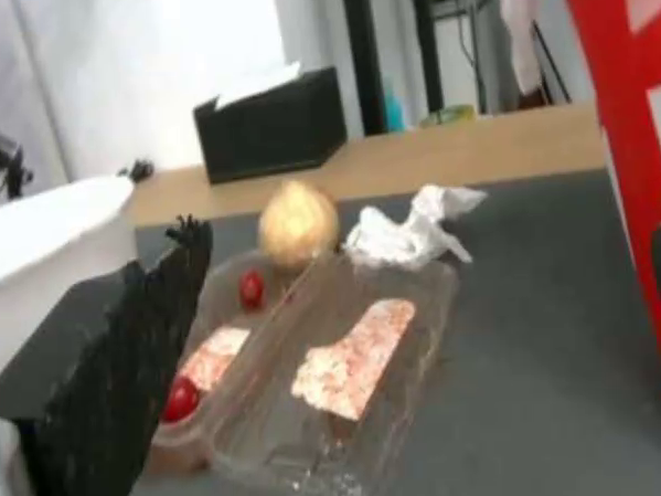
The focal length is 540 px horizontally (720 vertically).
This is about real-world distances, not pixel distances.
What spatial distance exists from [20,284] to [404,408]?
0.918 ft

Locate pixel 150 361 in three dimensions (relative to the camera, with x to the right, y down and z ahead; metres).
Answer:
(-0.033, 0.016, 0.104)

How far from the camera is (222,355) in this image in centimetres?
43.1

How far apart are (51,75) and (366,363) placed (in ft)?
3.298

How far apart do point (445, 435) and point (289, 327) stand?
0.459ft

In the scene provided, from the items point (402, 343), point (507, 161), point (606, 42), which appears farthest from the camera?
point (507, 161)

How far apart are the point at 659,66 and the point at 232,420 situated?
272mm

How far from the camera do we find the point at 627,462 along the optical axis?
247mm

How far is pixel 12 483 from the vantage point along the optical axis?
0.237ft

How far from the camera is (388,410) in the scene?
331 mm

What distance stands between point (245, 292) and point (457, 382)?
222 mm

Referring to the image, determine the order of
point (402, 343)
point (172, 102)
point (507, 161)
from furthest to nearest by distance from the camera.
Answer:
1. point (172, 102)
2. point (507, 161)
3. point (402, 343)

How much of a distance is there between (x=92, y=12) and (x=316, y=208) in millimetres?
732

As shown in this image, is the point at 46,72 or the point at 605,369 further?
the point at 46,72

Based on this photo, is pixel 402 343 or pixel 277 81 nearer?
pixel 402 343

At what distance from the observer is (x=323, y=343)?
384 millimetres

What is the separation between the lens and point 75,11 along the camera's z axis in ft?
3.446

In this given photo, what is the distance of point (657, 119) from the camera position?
21.8 centimetres

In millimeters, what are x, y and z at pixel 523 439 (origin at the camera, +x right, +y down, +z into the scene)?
(105, 78, 281)

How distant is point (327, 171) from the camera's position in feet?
2.644

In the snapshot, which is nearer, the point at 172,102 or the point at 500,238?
the point at 500,238

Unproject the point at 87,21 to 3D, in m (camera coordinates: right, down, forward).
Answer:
(-0.448, -0.317, 1.047)

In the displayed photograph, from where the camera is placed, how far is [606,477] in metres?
0.244
